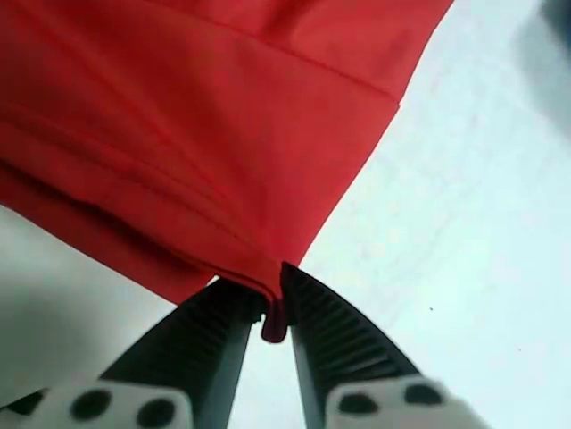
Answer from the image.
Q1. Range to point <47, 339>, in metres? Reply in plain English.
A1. Looking through the camera, point <47, 339> is about 0.152 metres away.

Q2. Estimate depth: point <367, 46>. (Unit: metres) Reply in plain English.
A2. From the lens, point <367, 46> is about 0.152 metres away.

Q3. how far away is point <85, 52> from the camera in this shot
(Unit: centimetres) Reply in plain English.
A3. Measured from the camera, point <85, 52> is 12.9 centimetres away.

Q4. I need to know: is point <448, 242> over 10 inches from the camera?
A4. No.

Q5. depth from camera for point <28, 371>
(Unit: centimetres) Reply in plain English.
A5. Seen from the camera, point <28, 371> lies at a depth of 15.2 centimetres.

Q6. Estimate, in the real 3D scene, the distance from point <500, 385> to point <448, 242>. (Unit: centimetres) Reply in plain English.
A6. Measured point to point, point <500, 385> and point <448, 242> are 8.6 centimetres apart.

